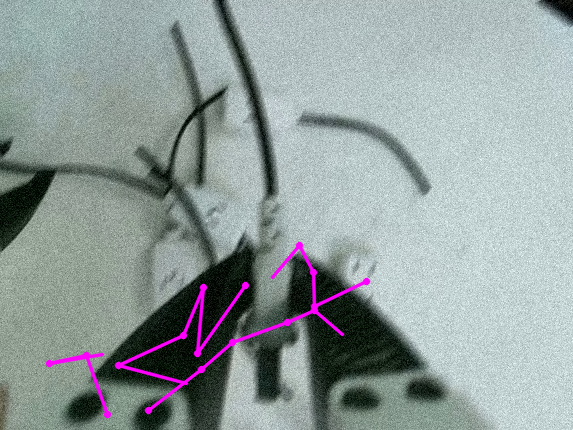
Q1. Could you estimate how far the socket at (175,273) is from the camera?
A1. ~29.8 cm.

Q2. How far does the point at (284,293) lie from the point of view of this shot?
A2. ~12.3 cm.

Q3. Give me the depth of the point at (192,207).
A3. ~27.5 cm.

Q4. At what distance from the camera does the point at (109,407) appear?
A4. ~7.2 cm.

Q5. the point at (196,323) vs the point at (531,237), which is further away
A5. The point at (531,237).

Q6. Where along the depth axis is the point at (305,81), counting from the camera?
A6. ~33.4 cm.

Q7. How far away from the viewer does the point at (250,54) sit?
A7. ~33.1 cm.

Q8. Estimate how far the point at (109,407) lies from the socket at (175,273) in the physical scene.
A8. ~23.3 cm.

